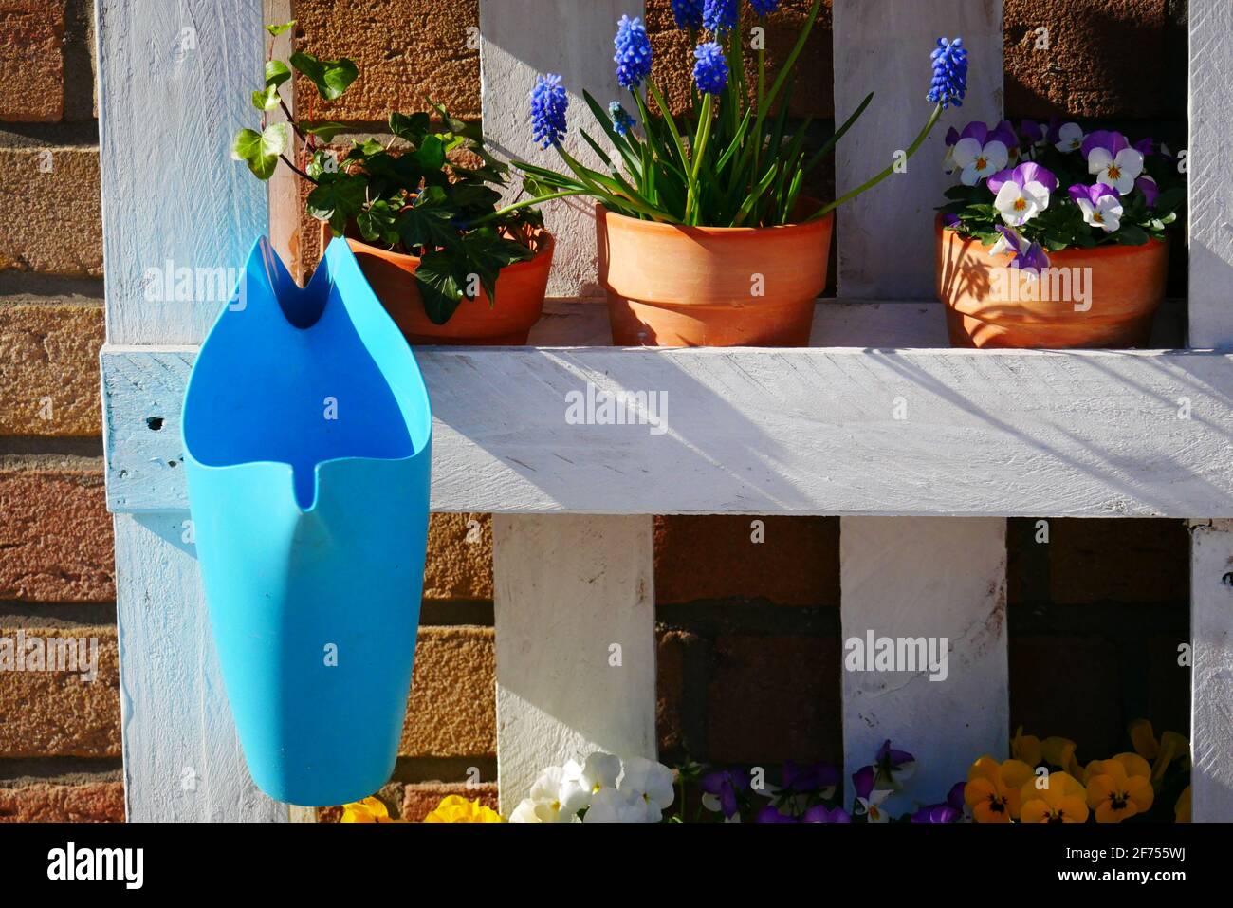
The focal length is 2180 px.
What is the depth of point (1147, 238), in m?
0.96
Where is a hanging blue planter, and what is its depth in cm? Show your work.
Position in the image: (312, 520)
Edge pixels: (263, 238), (322, 801)
Apparent span = √((322 − 263)² + (801 − 238)²) = 566 px
Actual span ≈ 23.0 cm
Depth = focal length × actual span ÷ apparent span = 2180 × 23.0 ÷ 566 = 88.6 cm
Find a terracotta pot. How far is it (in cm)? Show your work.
Position in the image: (711, 282)
Edge pixels: (600, 279), (825, 284)
Apparent span = √((825 − 600)² + (284 − 279)²) = 225 px
Actual span ≈ 10.0 cm
Depth = focal length × actual span ÷ apparent span = 2180 × 10.0 ÷ 225 = 96.9 cm
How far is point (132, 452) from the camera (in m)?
0.96
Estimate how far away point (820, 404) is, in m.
0.95
